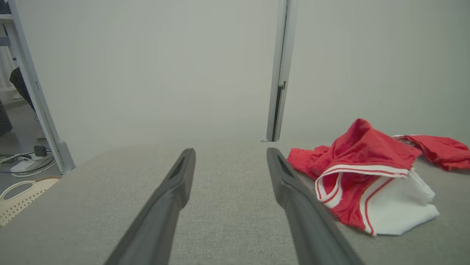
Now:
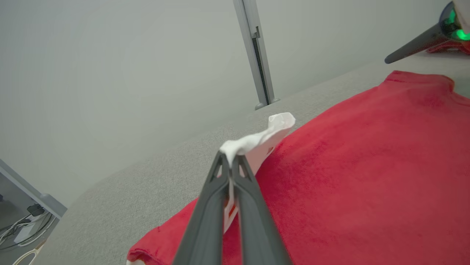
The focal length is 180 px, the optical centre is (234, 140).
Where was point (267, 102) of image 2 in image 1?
[272, 139]
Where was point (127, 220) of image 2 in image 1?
[144, 177]
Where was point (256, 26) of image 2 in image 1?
[284, 81]
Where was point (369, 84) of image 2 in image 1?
hidden
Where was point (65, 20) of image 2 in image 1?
[149, 23]
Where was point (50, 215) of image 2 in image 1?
[51, 160]
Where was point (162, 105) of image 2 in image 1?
[189, 109]
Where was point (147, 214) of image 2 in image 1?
[160, 177]
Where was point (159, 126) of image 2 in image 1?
[180, 124]
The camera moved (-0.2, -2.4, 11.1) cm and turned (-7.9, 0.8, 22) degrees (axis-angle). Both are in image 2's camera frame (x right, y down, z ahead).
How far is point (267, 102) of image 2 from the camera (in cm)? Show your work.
In image 1: (272, 139)
Lens distortion: small
Without the rotation = (272, 139) rotated by (7.9, -0.8, -22) degrees = (262, 101)
Disparity in x = 262 - 267 = -5 px, too small to triangulate
Depth by eye ~ 73.3 cm
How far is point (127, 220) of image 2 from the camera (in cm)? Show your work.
In image 1: (144, 177)
Lens distortion: small
Without the rotation = (144, 177) rotated by (7.9, -0.8, -22) degrees = (159, 183)
Disparity in y = 183 - 220 = -37 px
Pixels from centre = 183 - 140 = 43 px
Depth = (focal length * move down - pixels from centre * move ahead) / disparity = (180 * (-2.4) - 43 * 11.1) / (-37) = (-432 - 477.3) / (-37) = -909.3 / (-37) = 24.6 cm
